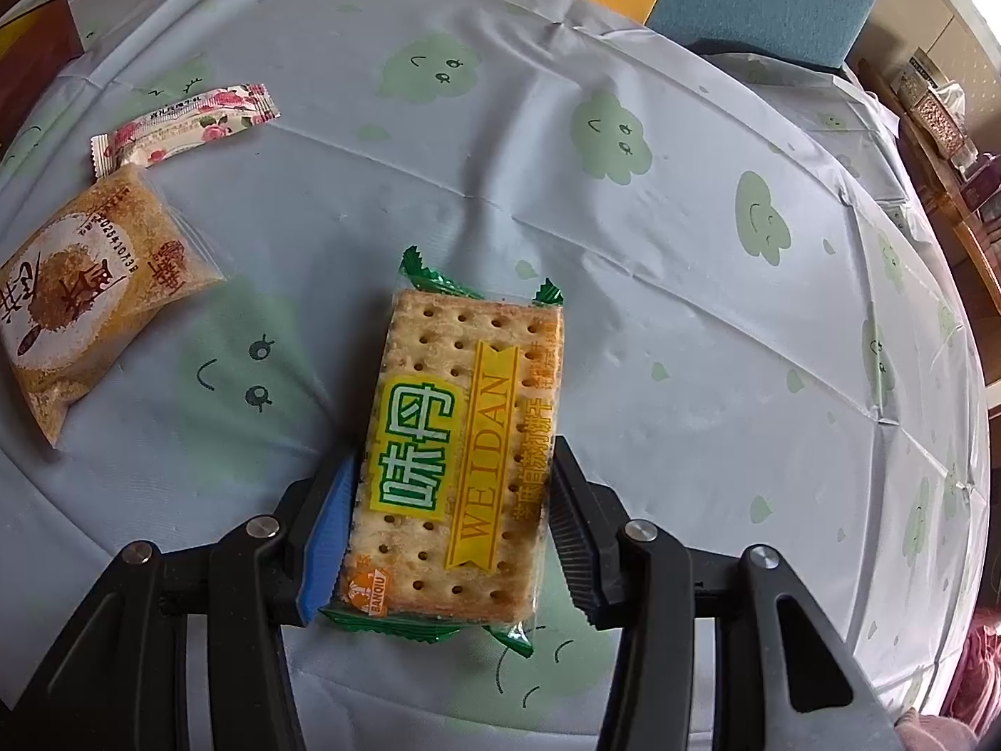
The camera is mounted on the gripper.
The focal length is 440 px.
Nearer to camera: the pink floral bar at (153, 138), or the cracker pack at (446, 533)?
Closer: the cracker pack

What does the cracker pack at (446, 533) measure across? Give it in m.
roughly 0.045 m

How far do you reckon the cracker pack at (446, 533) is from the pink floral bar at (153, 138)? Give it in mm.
Around 169 mm, point to point.

